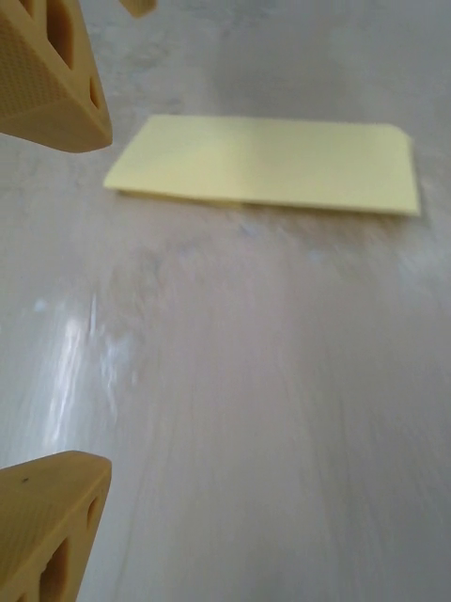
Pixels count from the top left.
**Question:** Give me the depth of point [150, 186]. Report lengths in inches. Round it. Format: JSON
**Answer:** {"value_in": 10}

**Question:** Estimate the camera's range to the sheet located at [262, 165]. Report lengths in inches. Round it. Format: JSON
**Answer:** {"value_in": 10}

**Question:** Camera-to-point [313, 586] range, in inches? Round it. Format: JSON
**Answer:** {"value_in": 5}

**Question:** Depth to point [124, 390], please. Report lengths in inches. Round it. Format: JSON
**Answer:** {"value_in": 7}

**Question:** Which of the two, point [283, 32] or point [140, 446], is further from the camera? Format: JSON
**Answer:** {"value": "point [283, 32]"}

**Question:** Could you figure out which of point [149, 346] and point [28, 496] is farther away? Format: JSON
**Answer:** {"value": "point [149, 346]"}

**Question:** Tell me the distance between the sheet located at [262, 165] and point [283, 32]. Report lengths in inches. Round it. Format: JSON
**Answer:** {"value_in": 8}

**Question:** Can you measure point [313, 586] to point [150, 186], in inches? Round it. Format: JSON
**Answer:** {"value_in": 9}

